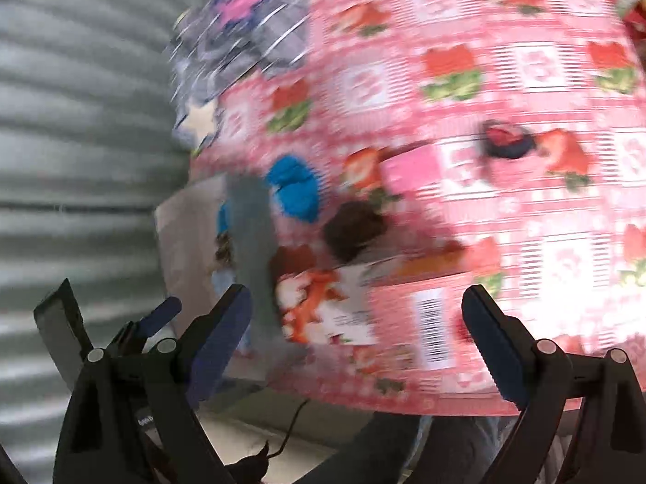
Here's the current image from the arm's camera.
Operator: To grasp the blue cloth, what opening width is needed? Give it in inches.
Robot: 4
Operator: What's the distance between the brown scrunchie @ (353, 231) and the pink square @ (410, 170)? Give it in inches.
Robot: 4
